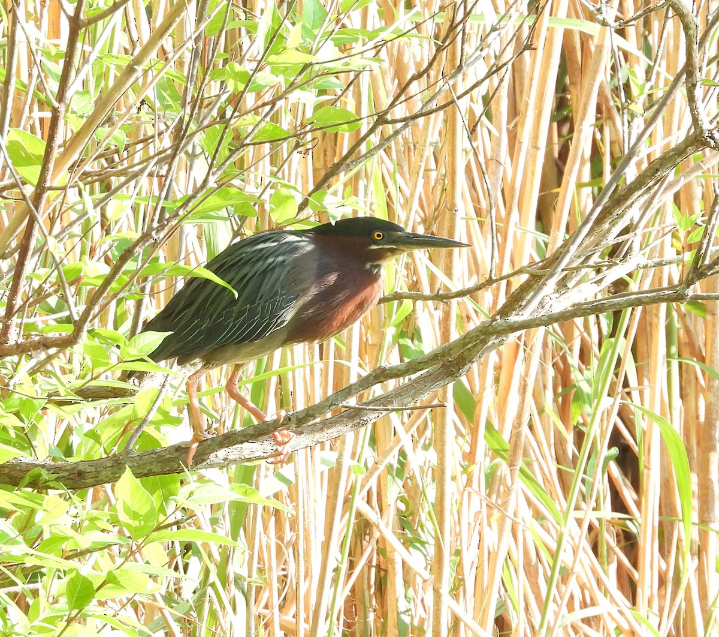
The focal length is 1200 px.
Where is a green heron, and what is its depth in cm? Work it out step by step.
Position in the image: (278, 300)
Opposite edges: (157, 360), (450, 240)
Span in pixels = sqrt((450 - 157)^2 + (360 - 240)^2) = 317 px
Physical span ≈ 30.9 cm
Depth = focal length * physical span / span in pixels = 1200 * 30.9 / 317 = 117.0 cm
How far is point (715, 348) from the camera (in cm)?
129.0
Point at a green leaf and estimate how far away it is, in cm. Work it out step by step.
Position in the image: (676, 464)
Opposite edges: (650, 409), (687, 556)
Span in pixels = sqrt((687 - 650)^2 + (556 - 409)^2) = 152 px
Physical span ≈ 14.3 cm
Depth = focal length * physical span / span in pixels = 1200 * 14.3 / 152 = 112.9 cm
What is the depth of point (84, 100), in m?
0.899
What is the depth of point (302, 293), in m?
1.178
